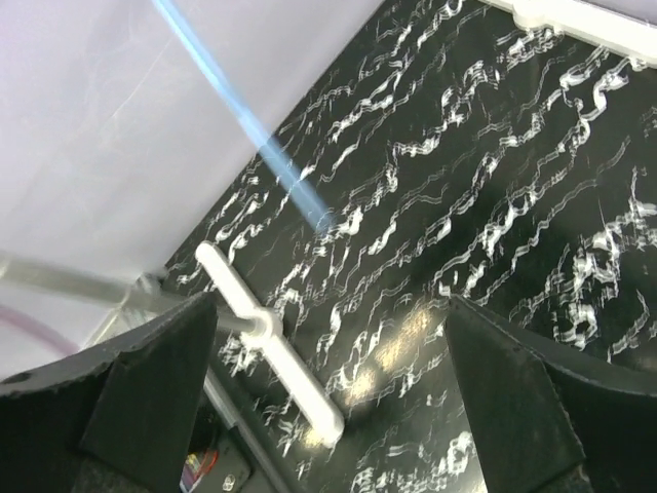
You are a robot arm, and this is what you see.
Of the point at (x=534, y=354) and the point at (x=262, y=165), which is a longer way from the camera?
It would be the point at (x=262, y=165).
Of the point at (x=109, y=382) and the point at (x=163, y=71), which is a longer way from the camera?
It would be the point at (x=163, y=71).
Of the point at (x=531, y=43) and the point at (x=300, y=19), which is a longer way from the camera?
It would be the point at (x=300, y=19).
